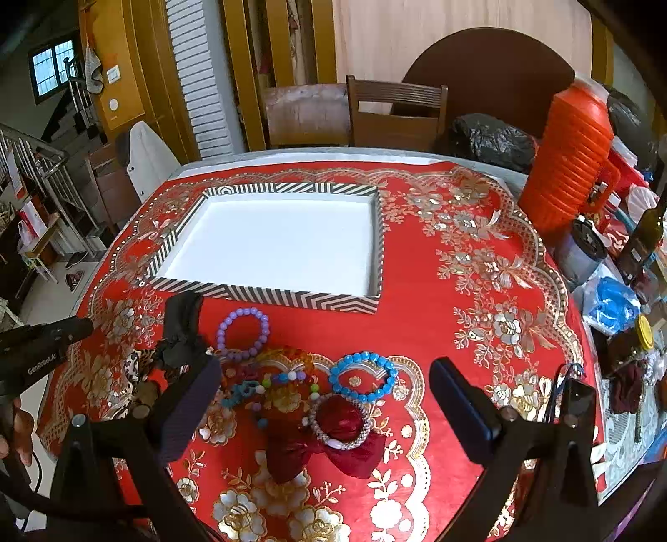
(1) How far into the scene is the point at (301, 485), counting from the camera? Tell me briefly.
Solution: Somewhere near 183 mm.
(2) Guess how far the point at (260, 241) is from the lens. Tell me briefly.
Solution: About 382 mm from the camera.
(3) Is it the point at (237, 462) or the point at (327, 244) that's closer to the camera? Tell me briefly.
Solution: Should be the point at (237, 462).
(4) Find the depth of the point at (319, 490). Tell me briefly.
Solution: Estimated at 179 mm.
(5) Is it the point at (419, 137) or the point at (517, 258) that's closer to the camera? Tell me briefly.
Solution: Pretty sure it's the point at (517, 258).
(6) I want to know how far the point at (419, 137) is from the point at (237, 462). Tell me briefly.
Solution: Somewhere around 1086 mm.
